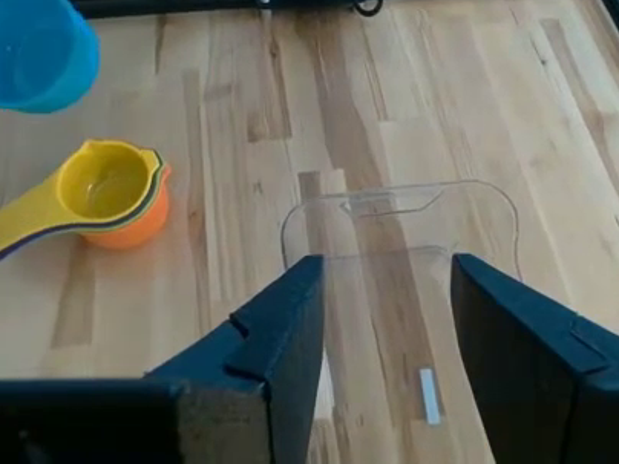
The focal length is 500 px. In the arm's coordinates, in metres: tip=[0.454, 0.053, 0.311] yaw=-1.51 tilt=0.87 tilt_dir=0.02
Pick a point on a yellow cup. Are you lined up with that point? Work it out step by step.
Yellow cup: pixel (104, 181)
Spot straight below the gripper: (340, 411)
Gap right in the image: about -0.200 m
Gap up in the image: about 0.170 m
Image right, in the arm's axes = (cos(yaw), sin(yaw)) = (cos(-1.51), sin(-1.51)) = (0.061, -0.998)
Image up, in the arm's axes = (-sin(yaw), cos(yaw)) = (0.998, 0.061)
Move = gap right * image right + gap up * image up = -0.200 * (0.061, -0.998) + 0.170 * (0.998, 0.061) = (0.157, 0.210) m
Target = tip + move = (0.454, 0.053) + (0.157, 0.210) = (0.611, 0.263) m
Distance to move = sqrt(0.157^2 + 0.210^2) = 0.262 m
Lined up (within 0.02 m)? 0.262 >= 0.02, so no
